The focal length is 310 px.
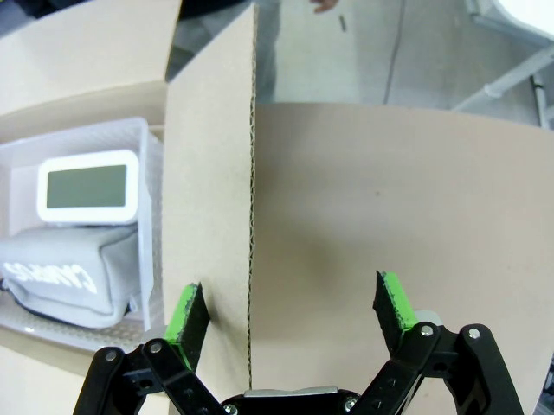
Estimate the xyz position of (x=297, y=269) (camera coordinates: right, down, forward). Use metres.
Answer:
(0.020, 0.055, 0.317)

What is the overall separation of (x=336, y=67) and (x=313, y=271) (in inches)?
43.89

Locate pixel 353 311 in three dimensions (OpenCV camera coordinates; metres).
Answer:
(0.079, 0.101, 0.313)

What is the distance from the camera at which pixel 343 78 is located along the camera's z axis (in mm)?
1185

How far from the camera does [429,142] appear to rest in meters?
0.31

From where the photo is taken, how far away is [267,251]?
31.9 cm

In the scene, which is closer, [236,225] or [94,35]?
[236,225]

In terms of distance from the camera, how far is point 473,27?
45.06 inches

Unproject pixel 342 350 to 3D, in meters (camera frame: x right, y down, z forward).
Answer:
(0.069, 0.146, 0.313)

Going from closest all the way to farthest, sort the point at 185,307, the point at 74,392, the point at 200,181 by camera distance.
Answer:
the point at 185,307 → the point at 200,181 → the point at 74,392

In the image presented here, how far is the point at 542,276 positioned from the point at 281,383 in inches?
13.87

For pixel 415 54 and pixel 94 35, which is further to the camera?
pixel 415 54

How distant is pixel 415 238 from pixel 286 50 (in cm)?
114.4

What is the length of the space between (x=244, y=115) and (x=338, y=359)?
0.28 meters

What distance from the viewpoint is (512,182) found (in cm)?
30.3

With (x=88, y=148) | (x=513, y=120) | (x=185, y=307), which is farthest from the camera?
(x=513, y=120)

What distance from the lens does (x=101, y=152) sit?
0.893 feet

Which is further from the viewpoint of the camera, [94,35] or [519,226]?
[519,226]

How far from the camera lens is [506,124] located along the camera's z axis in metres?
0.30

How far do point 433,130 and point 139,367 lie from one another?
341 millimetres

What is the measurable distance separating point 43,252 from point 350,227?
301 mm

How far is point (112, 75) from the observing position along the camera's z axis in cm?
22.2

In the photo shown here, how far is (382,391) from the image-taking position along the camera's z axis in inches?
2.85
